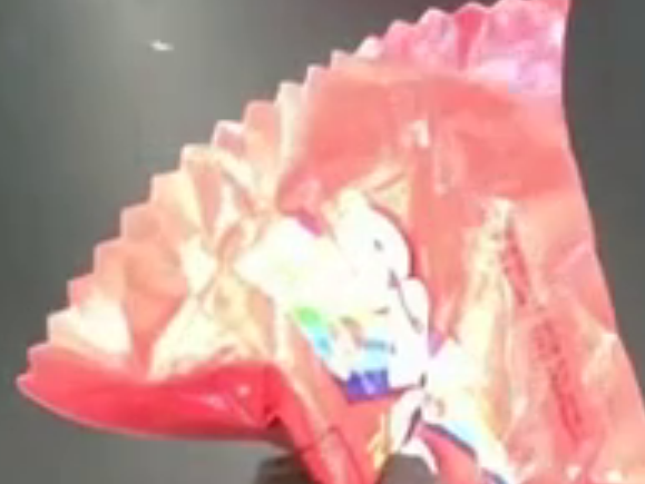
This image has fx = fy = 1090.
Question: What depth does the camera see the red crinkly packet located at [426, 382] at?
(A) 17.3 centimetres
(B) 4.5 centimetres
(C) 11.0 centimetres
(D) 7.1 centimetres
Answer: (C)

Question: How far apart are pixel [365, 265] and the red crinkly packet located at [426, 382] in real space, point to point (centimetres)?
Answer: 1.4 centimetres

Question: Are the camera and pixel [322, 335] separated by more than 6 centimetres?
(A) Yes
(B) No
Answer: (A)

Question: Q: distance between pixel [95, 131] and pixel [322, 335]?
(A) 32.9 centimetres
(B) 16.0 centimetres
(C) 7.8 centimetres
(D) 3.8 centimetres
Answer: (A)

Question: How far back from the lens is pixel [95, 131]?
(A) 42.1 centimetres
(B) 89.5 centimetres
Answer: (A)

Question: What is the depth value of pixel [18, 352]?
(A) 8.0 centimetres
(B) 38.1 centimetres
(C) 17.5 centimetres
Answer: (B)

